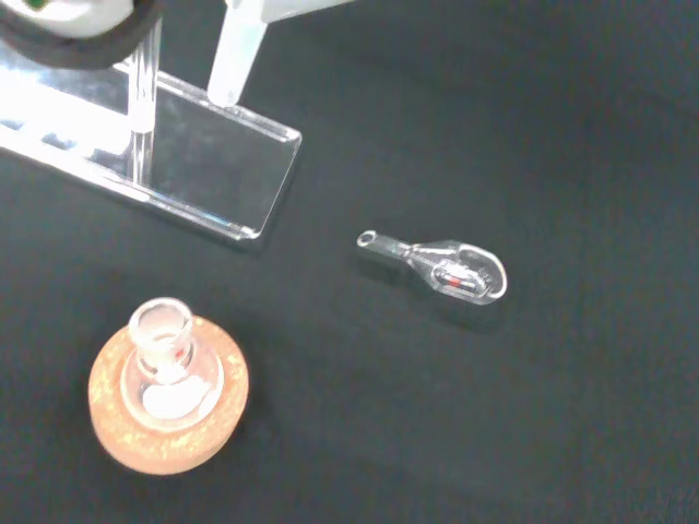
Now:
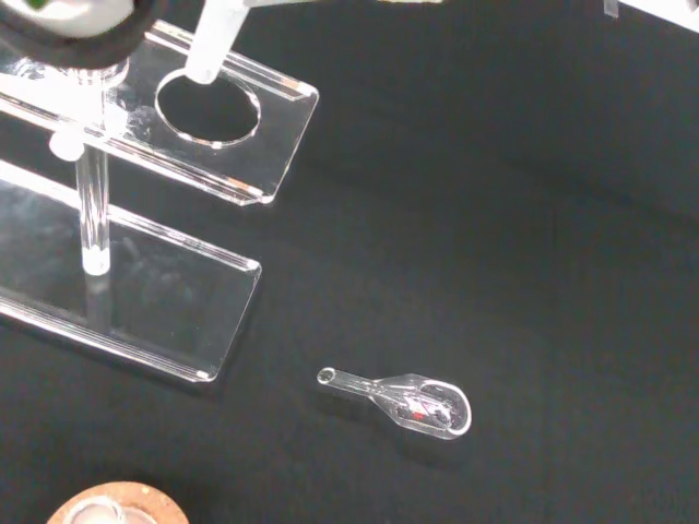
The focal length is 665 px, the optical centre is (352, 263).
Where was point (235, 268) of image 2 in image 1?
[274, 138]
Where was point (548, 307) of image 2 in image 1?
[581, 190]
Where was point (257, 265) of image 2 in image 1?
[297, 135]
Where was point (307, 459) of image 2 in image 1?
[348, 313]
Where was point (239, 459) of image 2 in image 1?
[284, 309]
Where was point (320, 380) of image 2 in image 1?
[360, 242]
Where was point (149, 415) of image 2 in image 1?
[196, 265]
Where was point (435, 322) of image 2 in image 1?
[470, 198]
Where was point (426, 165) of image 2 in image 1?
[461, 50]
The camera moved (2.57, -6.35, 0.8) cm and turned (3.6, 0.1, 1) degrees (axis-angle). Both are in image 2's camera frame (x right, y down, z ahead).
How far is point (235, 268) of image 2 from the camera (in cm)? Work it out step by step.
Match in image 1: (274, 138)
Lens distortion: small
Corrected for the turn = (274, 138) rotated by (-3.6, -0.1, -1) degrees = (272, 182)
Parallax in y = 182 - 268 = -86 px
Pixels from centre = 182 - 263 = -81 px
Depth = (focal length * move down - pixels from centre * move ahead) / parallax = (665 * (-6.35) - (-81) * 0.8) / (-86) = (-4222.75 - (-64.8)) / (-86) = -4157.95 / (-86) = 48.3 cm
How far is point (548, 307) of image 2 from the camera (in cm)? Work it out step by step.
Match in image 1: (581, 190)
Lens distortion: small
Corrected for the turn = (581, 190) rotated by (-3.6, -0.1, -1) degrees = (578, 228)
Parallax in y = 228 - 307 = -79 px
Pixels from centre = 228 - 263 = -35 px
Depth = (focal length * move down - pixels from centre * move ahead) / parallax = (665 * (-6.35) - (-35) * 0.8) / (-79) = (-4222.75 - (-28)) / (-79) = -4194.75 / (-79) = 53.1 cm
